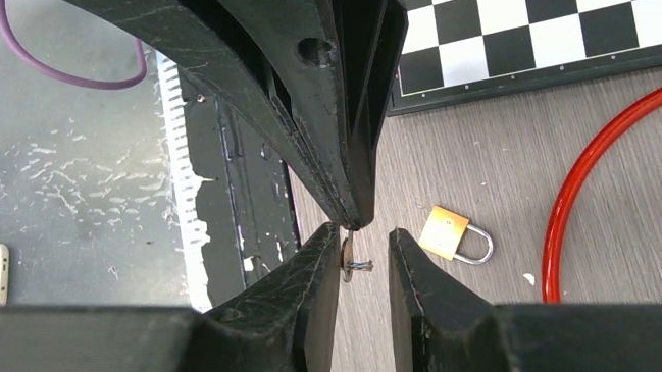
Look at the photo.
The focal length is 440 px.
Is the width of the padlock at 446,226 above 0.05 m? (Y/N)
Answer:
N
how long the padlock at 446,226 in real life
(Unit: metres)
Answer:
0.059 m
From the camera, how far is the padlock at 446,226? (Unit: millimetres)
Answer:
358 mm
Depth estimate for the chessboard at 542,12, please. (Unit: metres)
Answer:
0.337 m
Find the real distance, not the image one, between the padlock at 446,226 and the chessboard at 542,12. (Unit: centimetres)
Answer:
18.2 cm
